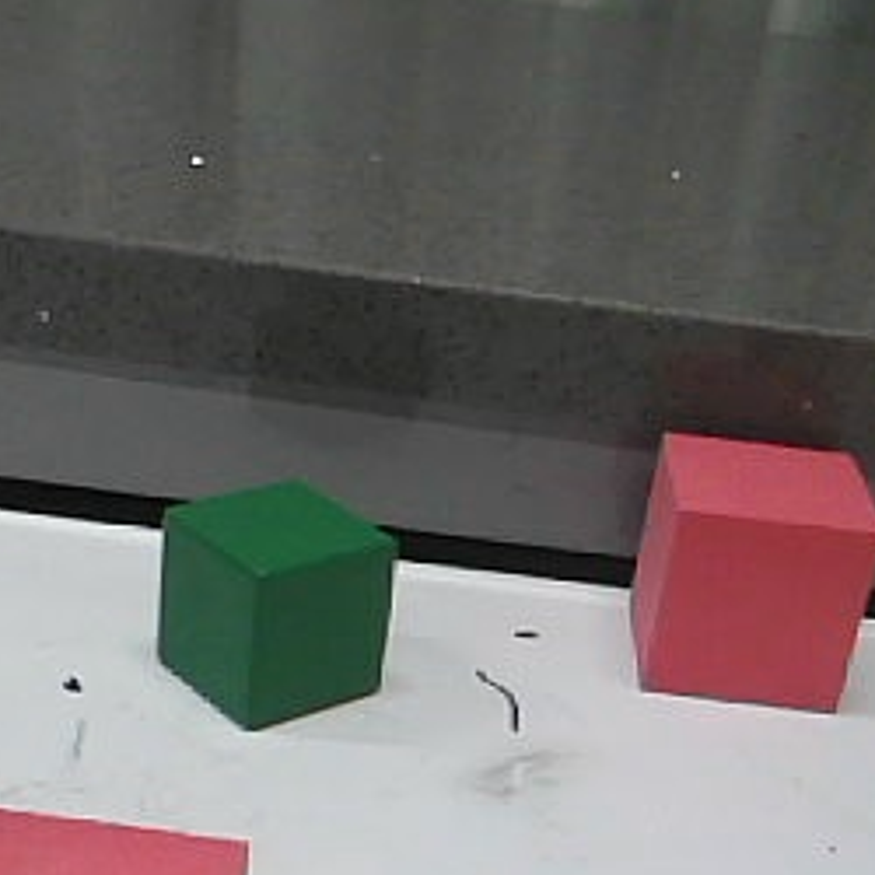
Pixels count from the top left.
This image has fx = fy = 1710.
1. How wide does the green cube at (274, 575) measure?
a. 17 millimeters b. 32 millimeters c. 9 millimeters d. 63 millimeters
d
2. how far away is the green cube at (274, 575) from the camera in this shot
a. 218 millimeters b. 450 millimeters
b
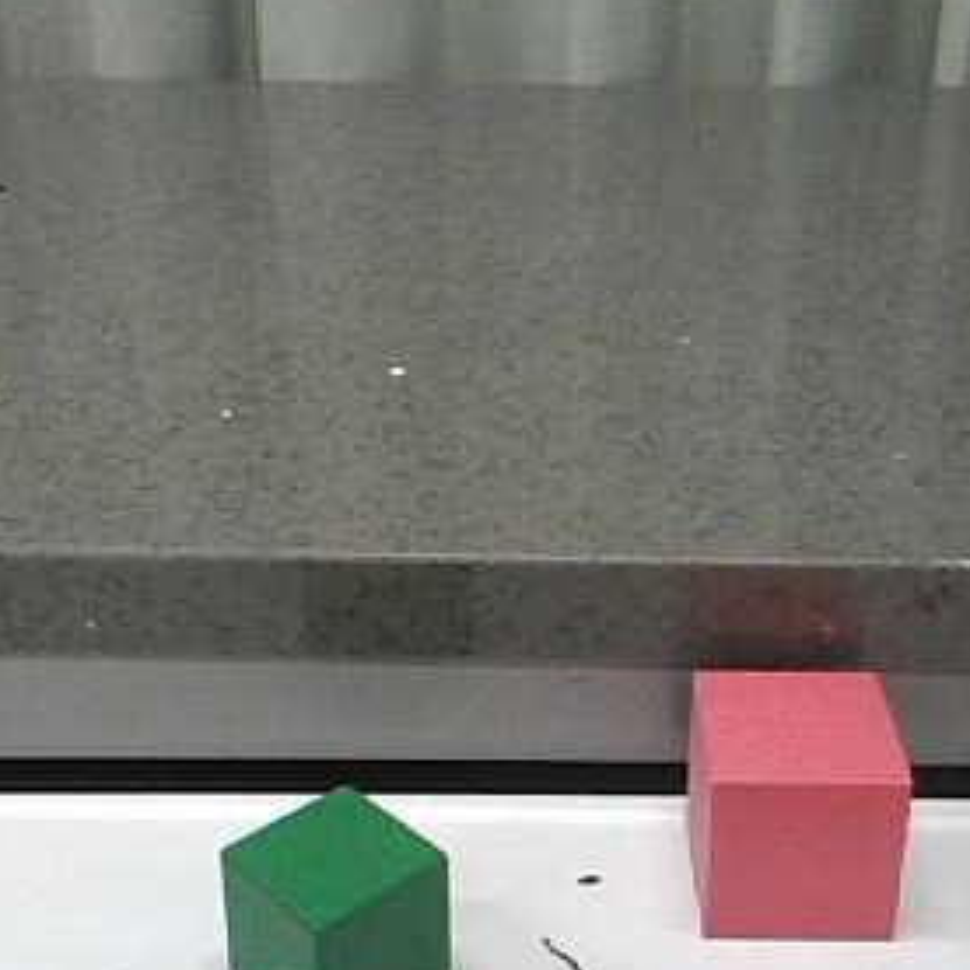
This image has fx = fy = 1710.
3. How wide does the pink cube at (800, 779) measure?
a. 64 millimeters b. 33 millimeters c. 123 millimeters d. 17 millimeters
a
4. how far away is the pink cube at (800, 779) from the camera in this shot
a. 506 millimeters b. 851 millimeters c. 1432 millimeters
a
